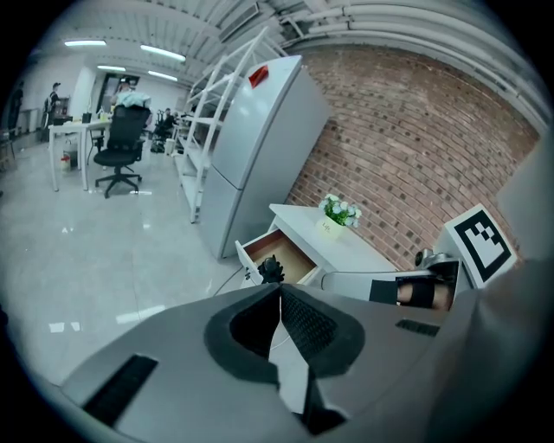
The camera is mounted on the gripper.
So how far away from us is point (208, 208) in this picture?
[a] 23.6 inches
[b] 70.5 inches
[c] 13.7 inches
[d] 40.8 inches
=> d
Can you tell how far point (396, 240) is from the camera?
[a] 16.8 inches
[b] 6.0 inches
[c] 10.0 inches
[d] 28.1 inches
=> d
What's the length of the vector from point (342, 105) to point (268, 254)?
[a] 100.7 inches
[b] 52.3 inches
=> b
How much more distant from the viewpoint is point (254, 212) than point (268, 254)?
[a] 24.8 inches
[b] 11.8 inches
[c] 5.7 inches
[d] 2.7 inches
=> b
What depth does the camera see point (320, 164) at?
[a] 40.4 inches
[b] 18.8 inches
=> a
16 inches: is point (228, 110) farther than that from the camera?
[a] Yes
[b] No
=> a
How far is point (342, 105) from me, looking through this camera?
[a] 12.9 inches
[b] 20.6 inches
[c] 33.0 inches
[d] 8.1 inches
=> c
